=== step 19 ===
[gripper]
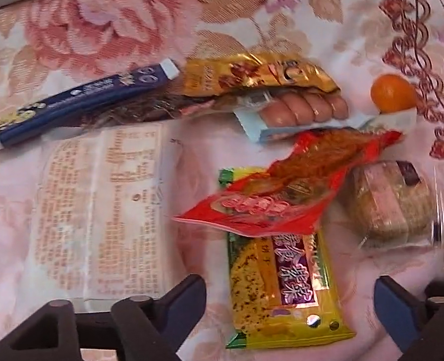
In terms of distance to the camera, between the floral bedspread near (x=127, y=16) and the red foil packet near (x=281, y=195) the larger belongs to the floral bedspread.
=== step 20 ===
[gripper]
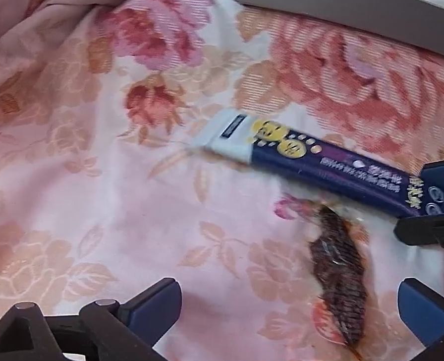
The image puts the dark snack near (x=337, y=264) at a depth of 17.6 centimetres.
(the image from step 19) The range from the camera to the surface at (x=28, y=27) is 25.6 centimetres.
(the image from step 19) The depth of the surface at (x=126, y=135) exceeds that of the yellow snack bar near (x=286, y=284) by 5.0 centimetres.
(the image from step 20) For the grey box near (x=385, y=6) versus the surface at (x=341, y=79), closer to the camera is the grey box near (x=385, y=6).
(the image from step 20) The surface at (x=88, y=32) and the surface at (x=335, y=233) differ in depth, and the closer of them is the surface at (x=335, y=233).
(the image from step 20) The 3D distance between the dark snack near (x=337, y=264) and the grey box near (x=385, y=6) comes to 16.6 centimetres.
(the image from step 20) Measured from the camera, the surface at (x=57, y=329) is 8.6 centimetres away.
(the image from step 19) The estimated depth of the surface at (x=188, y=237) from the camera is 19.3 centimetres.
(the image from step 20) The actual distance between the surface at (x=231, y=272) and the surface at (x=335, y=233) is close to 6.0 centimetres.
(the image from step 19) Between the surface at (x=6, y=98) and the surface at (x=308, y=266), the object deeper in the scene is the surface at (x=6, y=98).
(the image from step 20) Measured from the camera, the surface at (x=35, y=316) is 8.9 centimetres away.
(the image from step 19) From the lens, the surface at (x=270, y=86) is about 24.1 centimetres away.
